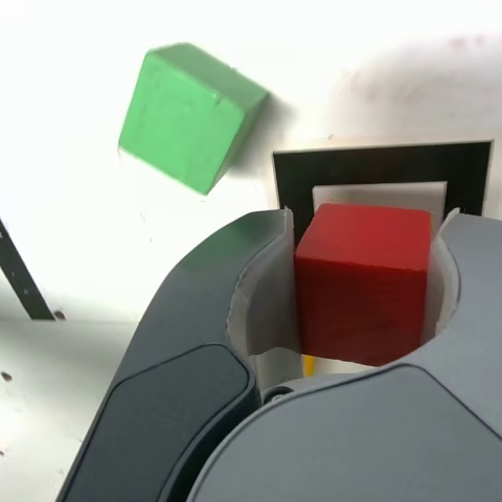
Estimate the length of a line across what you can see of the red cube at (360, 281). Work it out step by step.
True span ≈ 5.2 cm
Edges: (354, 361), (366, 205)
Span in pixels = √((366 - 354)² + (361 - 205)²) = 156 px
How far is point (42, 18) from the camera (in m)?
0.18
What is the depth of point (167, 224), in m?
0.22
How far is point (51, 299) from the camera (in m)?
0.27
